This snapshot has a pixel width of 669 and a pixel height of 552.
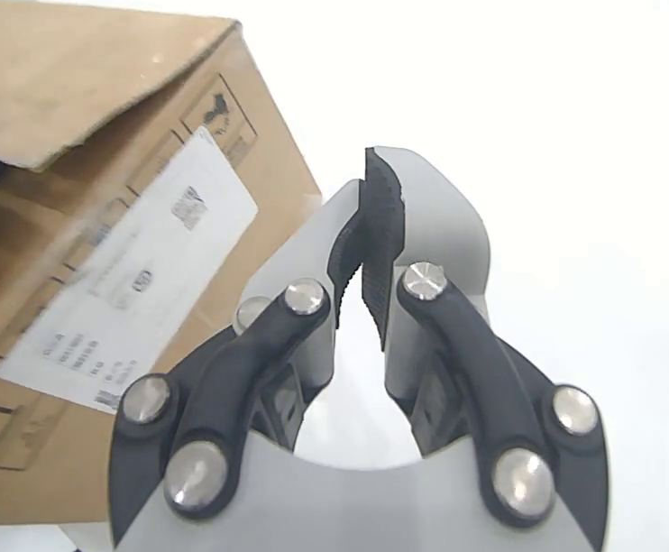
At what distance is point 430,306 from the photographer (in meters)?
0.080

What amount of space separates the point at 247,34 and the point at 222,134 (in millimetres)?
322

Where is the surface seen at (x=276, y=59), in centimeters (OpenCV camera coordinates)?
(-6.8, -22.6, 43.2)

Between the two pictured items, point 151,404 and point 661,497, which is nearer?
point 151,404

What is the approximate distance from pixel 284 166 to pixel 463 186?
134 mm

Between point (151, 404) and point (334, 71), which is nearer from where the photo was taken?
point (151, 404)

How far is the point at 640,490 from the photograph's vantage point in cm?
22.0

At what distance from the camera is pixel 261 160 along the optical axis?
0.833 feet

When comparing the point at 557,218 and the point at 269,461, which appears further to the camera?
the point at 557,218

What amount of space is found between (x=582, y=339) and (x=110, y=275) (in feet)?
0.826

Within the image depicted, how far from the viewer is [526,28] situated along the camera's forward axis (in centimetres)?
36.1

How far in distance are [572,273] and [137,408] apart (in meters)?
0.264

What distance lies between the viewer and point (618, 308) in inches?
9.96

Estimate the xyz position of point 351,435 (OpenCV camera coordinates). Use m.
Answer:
(0.008, 0.091, 0.271)

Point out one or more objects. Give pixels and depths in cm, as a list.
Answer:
- white label (126, 280): 20.6 cm

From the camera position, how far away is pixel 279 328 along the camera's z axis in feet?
0.266

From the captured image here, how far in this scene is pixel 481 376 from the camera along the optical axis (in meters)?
0.072

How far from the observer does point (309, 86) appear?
40.1 centimetres
